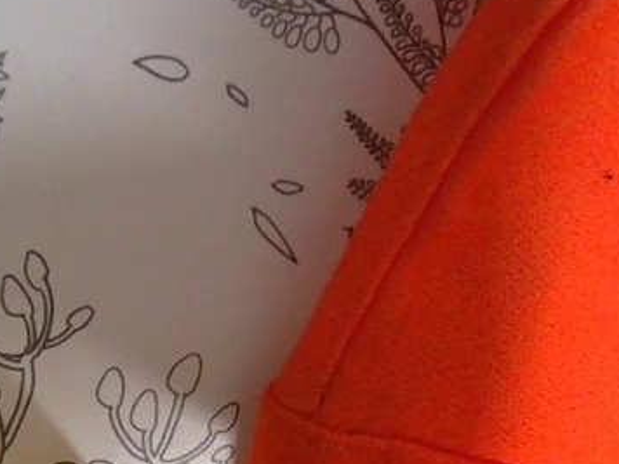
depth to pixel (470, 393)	0.098 meters
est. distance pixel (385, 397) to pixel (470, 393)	0.013 meters
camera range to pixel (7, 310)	0.076 meters
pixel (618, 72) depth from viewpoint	0.093 meters
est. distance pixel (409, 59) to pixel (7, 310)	0.057 meters
